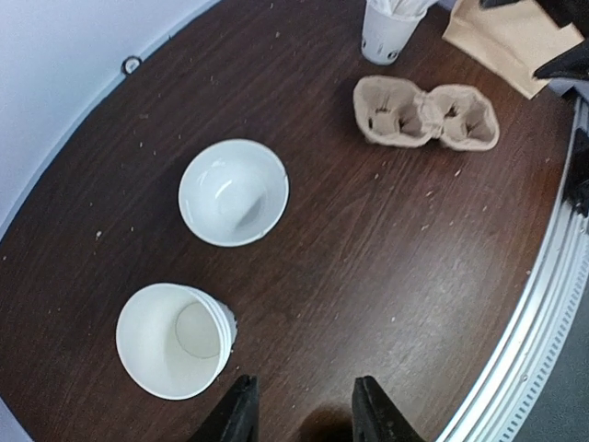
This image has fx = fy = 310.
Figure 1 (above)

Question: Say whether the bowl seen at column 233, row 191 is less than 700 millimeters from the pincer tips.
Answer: Yes

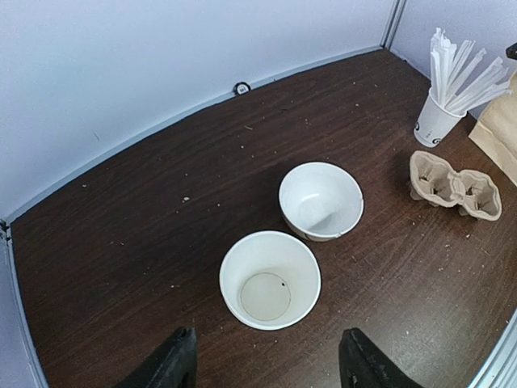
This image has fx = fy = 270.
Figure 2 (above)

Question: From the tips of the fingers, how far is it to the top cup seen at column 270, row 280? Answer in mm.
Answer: Approximately 238 millimeters

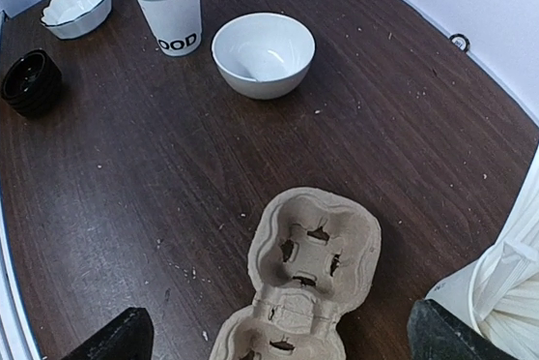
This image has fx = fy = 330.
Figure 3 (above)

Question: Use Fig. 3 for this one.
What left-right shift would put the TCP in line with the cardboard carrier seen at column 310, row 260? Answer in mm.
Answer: 30 millimeters right

